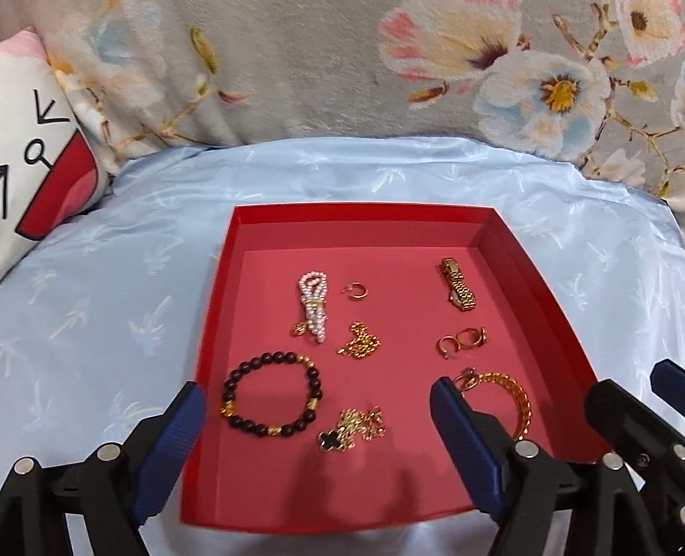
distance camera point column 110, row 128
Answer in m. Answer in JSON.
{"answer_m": 0.391}
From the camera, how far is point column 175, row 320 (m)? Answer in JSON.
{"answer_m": 0.241}
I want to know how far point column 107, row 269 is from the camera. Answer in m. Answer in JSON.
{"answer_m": 0.274}
